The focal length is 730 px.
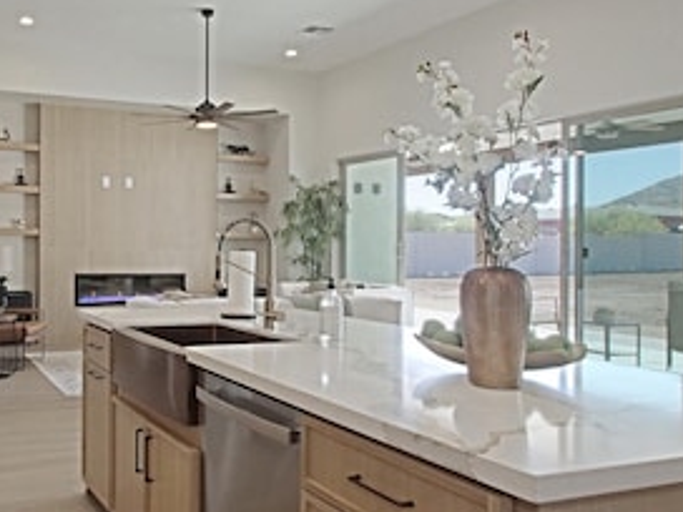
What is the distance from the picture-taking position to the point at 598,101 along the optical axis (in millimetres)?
6760

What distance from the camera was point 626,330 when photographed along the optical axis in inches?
269

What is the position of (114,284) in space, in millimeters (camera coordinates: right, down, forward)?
(-2969, 379, 9157)

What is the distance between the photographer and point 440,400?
1.67 meters

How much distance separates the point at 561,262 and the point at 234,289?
15.0 feet

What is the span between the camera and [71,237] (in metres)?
8.79

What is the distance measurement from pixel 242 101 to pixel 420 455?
901 centimetres

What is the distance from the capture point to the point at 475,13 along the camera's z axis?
7.94m

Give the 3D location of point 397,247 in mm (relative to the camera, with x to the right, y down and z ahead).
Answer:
(619, -115, 9499)

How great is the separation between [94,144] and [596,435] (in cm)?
855

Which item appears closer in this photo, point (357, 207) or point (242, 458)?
point (242, 458)

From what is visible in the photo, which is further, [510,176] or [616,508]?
[510,176]

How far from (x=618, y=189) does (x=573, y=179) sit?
382mm

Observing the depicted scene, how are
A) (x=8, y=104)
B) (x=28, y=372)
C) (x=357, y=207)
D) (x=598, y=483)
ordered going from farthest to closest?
(x=357, y=207)
(x=8, y=104)
(x=28, y=372)
(x=598, y=483)

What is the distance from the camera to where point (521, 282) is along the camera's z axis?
5.94 feet

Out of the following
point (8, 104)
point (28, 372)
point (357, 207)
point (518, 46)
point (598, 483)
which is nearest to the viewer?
point (598, 483)

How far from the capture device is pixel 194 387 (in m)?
2.31

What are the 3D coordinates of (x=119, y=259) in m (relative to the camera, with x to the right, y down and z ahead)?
(-2.91, 0.05, 9.19)

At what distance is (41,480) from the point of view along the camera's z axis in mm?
3632

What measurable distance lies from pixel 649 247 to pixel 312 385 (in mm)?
5449

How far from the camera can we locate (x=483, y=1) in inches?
300

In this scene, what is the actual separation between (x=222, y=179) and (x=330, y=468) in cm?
929

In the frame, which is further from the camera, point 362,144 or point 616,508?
point 362,144
